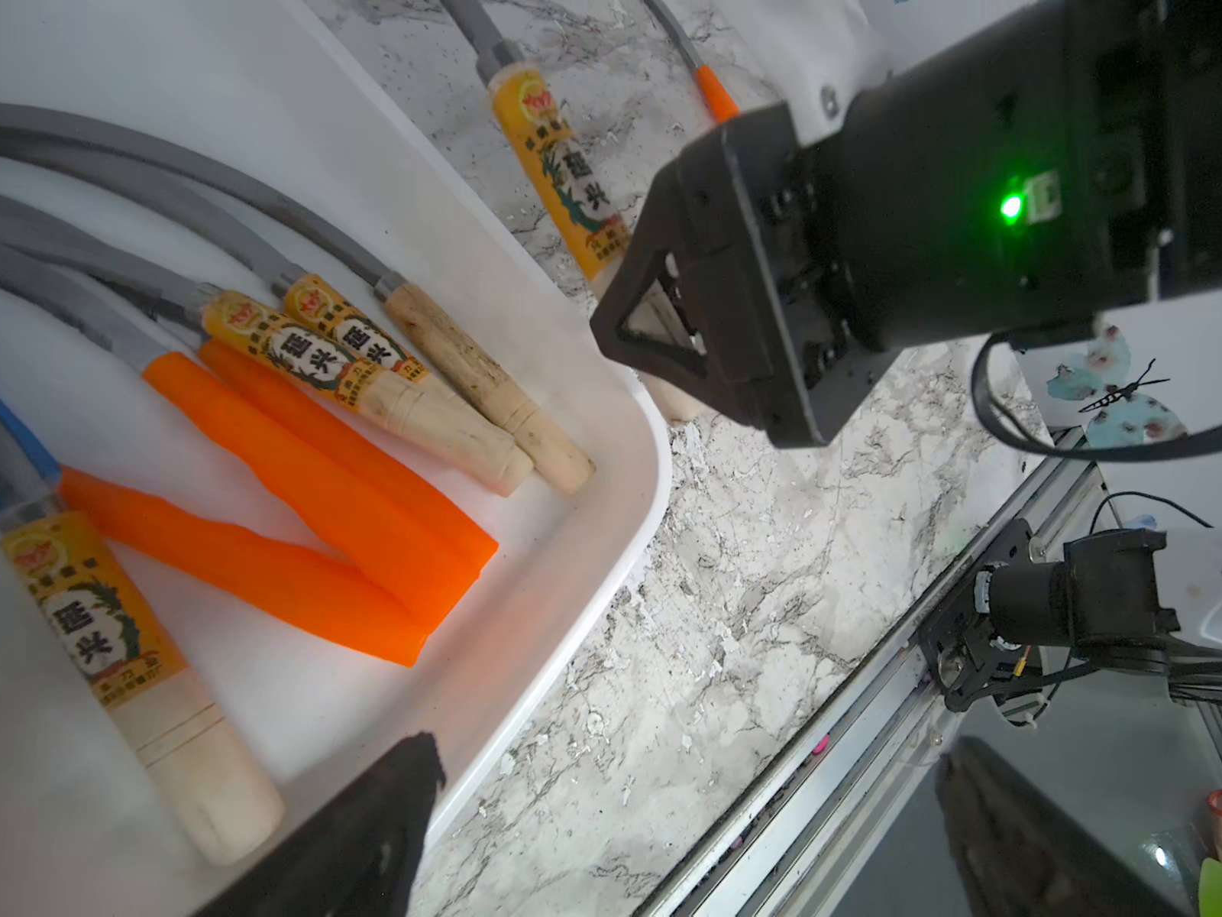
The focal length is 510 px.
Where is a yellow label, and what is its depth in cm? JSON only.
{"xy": [538, 131], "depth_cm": 17.0}
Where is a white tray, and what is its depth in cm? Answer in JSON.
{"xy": [233, 78], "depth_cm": 25.0}
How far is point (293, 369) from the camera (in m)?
0.214
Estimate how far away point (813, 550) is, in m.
0.381
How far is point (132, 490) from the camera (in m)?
0.199
